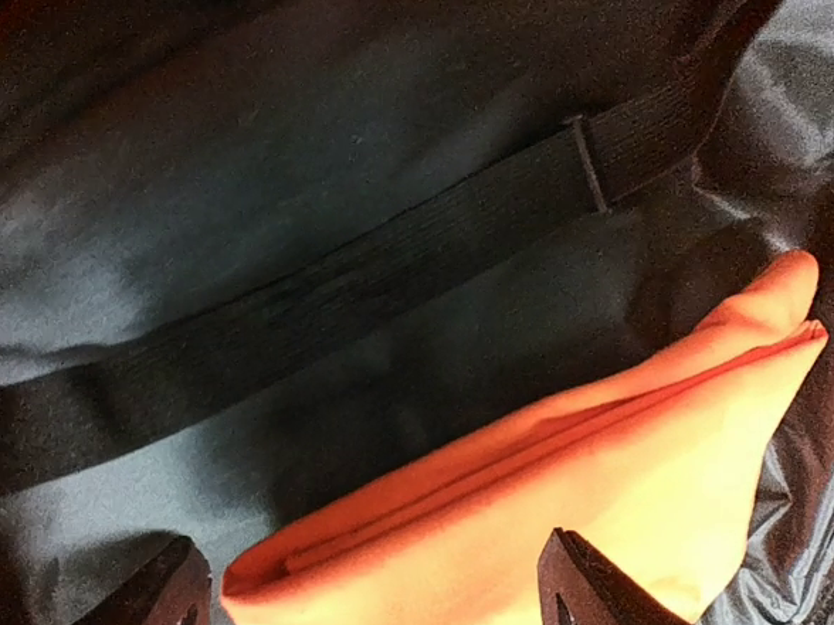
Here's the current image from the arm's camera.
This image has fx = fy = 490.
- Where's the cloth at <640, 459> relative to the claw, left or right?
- right
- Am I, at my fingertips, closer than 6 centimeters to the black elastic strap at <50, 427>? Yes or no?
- no
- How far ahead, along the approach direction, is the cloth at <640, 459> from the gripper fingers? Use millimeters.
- 25 millimeters
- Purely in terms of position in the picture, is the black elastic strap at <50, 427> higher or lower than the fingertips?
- higher
